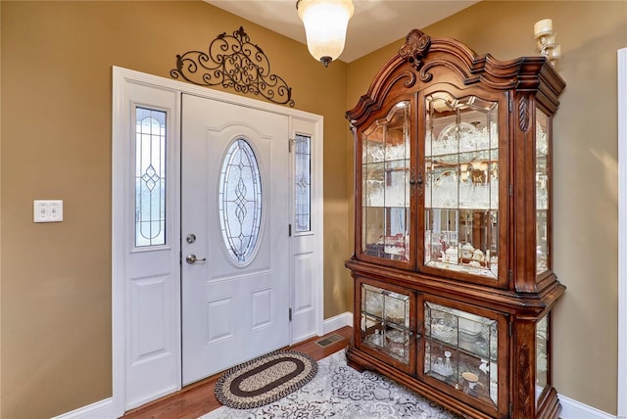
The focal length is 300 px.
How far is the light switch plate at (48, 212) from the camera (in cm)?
166.0
